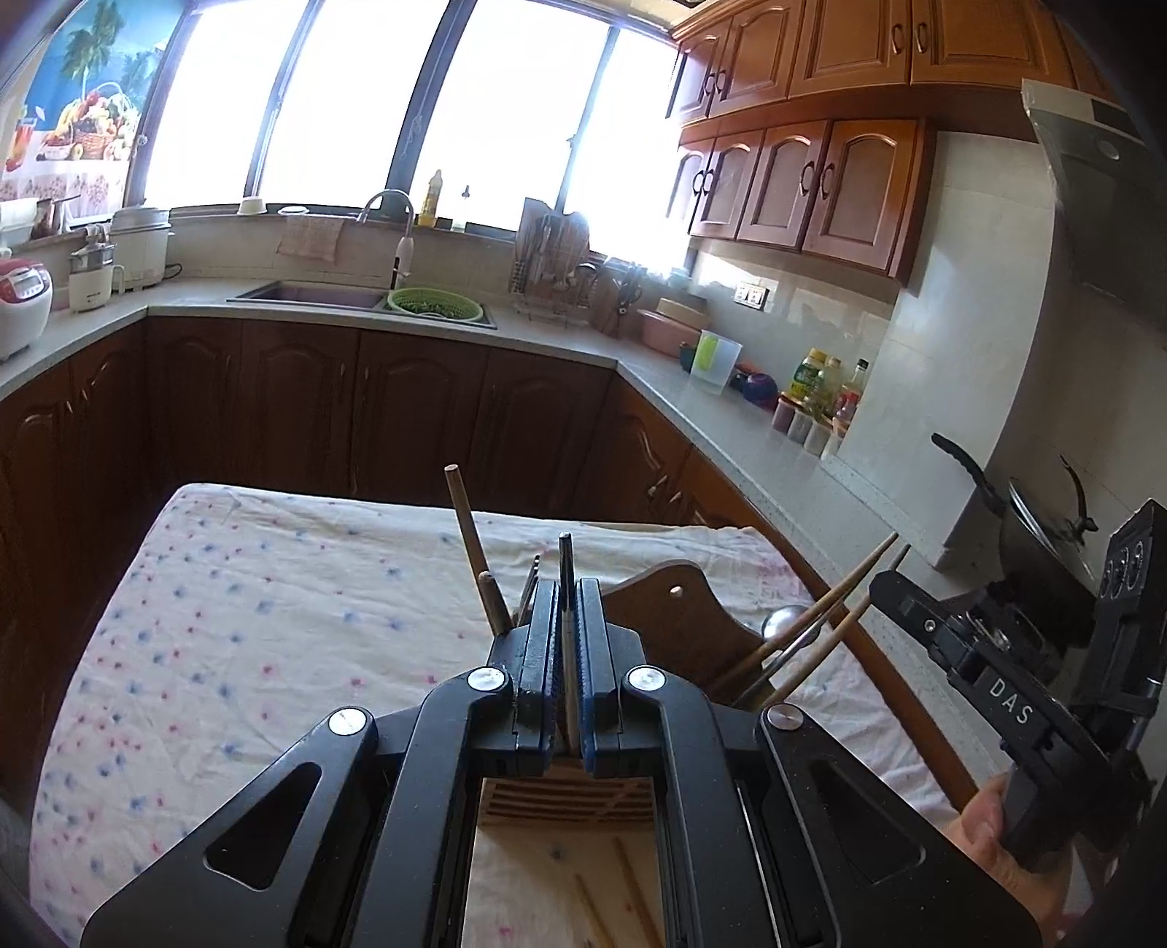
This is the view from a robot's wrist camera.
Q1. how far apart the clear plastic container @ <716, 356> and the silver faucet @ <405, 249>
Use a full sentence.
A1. The vector from the clear plastic container @ <716, 356> to the silver faucet @ <405, 249> has a length of 41.2 inches.

